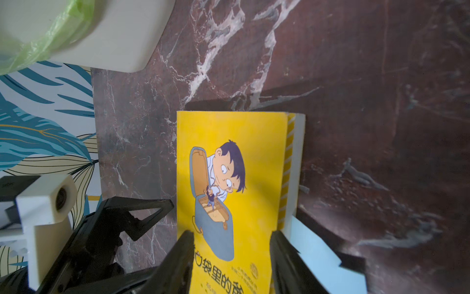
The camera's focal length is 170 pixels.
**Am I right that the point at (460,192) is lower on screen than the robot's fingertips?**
No.

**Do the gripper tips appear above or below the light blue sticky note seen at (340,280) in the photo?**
The gripper tips appear above the light blue sticky note seen at (340,280) in the photo.

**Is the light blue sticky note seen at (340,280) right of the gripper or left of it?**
Pretty sure it's right.

